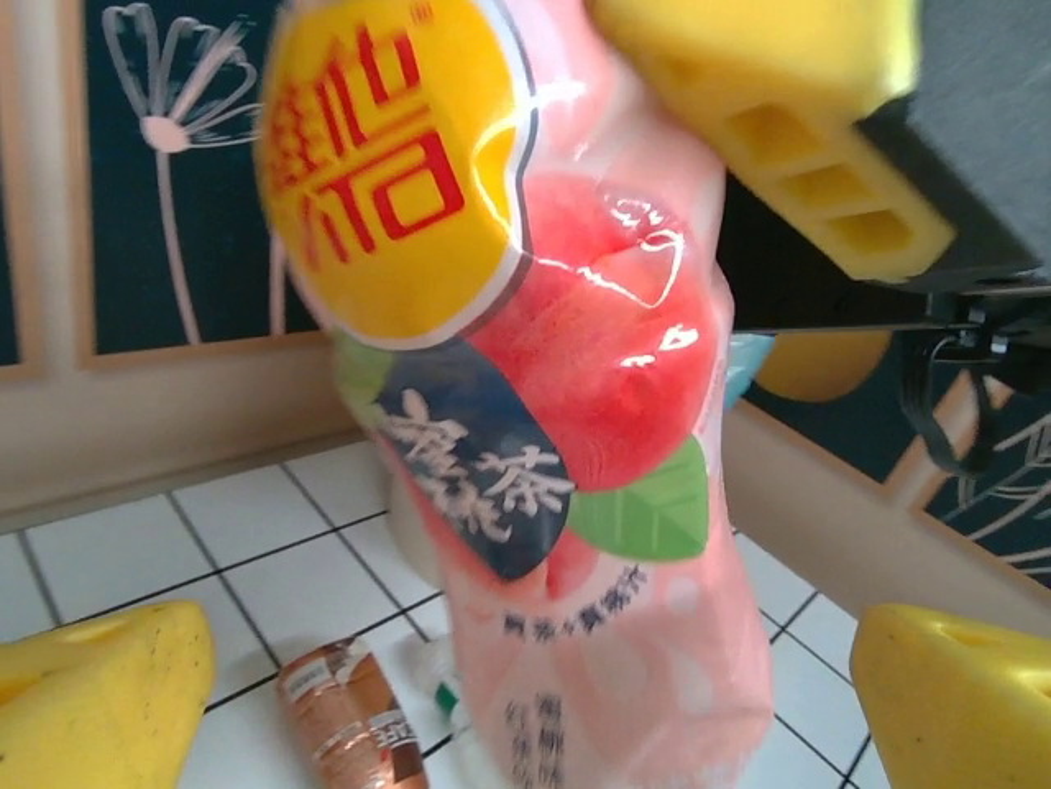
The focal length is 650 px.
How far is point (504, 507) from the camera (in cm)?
9.6
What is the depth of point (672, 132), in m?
0.09
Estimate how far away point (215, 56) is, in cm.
42.8
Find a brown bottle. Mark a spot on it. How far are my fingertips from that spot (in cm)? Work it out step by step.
Where the fingertips would meet: pixel (532, 635), depth ~ 9.4 cm
Brown bottle: pixel (345, 724), depth ~ 35.9 cm
Forward = object depth - fingertip depth = 35.9 - 9.4 = 26.5 cm
Right of the fingertips ~ -10.0 cm
Down from the fingertips ~ 14.7 cm
Total distance = sqrt(forward**2 + right**2 + down**2) = sqrt(26.5**2 + (-10.0)**2 + 14.7**2) = 31.9 cm
